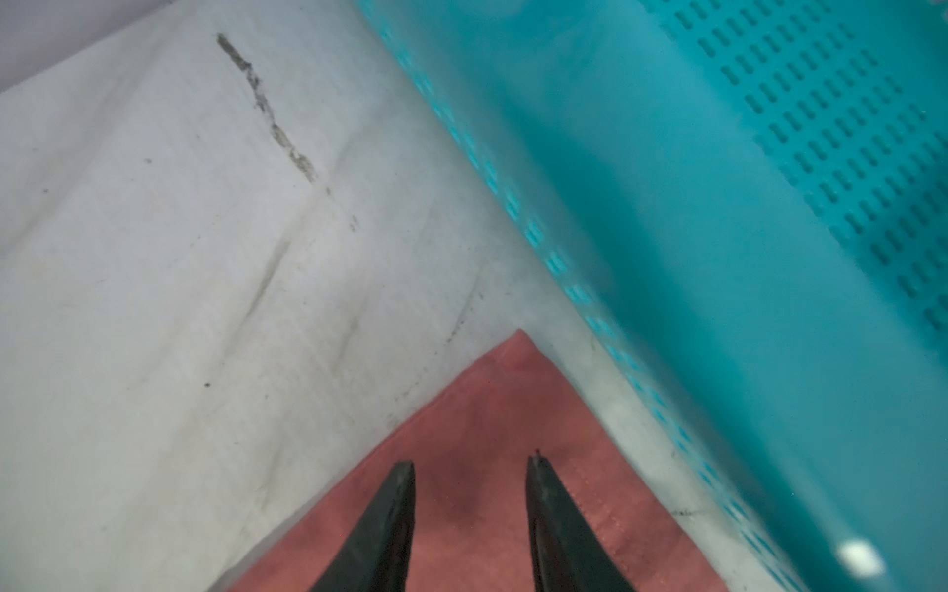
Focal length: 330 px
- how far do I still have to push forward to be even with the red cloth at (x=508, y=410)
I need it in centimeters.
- Approximately 2.7 centimeters.
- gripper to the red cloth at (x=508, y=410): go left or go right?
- Right.
